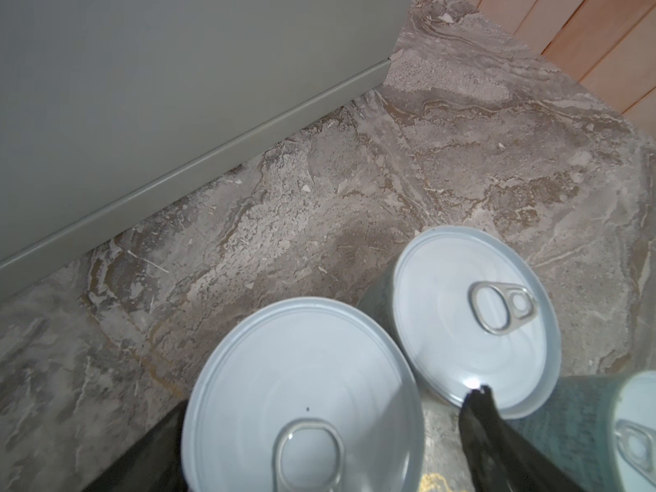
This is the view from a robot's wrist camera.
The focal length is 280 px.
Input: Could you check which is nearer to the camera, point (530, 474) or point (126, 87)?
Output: point (530, 474)
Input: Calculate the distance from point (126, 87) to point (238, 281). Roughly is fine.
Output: roughly 10 cm
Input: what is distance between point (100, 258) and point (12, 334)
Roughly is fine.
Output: roughly 5 cm
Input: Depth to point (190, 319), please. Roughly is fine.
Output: roughly 15 cm
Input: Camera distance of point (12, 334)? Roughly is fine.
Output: roughly 13 cm
